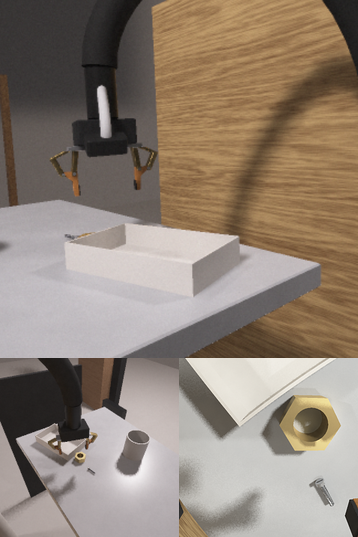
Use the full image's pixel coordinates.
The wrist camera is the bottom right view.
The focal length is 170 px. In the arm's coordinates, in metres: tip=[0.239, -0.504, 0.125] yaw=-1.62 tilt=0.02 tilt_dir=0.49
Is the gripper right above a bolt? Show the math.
Bolt: at (321, 484)
Going straight down, the gripper lands at: (269, 447)
Offset right in the picture ≈ 0.046 m
Offset up in the picture ≈ -0.032 m
Picture right, in the arm's axes = (cos(yaw), sin(yaw)) = (cos(-1.62), sin(-1.62)) = (-0.049, -0.999)
Picture up, in the arm's axes = (-sin(yaw), cos(yaw)) = (0.999, -0.049)
Move = offset right × picture right + offset up × picture up = 0.046 × (-0.049, -0.999) + (-0.032) × (0.999, -0.049) = (-0.034, -0.044) m
New position = tip + move = (0.239, -0.504) + (-0.034, -0.044) = (0.205, -0.548) m
Distance to move = √((-0.034)² + (-0.044)²) = 0.056 m
Lined up (within 0.02 m)? 0.056 ≥ 0.02, so no
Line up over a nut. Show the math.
Nut: at (314, 437)
Going straight down, the gripper lands at: (269, 447)
Offset right in the picture ≈ 0.035 m
Offset up in the picture ≈ 0.014 m
Picture right, in the arm's axes = (cos(yaw), sin(yaw)) = (cos(-1.62), sin(-1.62)) = (-0.049, -0.999)
Picture up, in the arm's axes = (-sin(yaw), cos(yaw)) = (0.999, -0.049)
Move = offset right × picture right + offset up × picture up = 0.035 × (-0.049, -0.999) + 0.014 × (0.999, -0.049) = (0.012, -0.036) m
New position = tip + move = (0.239, -0.504) + (0.012, -0.036) = (0.251, -0.540) m
Distance to move = √(0.012² + (-0.036)²) = 0.038 m
Already lined up (within 0.02 m)? 0.038 ≥ 0.02, so no
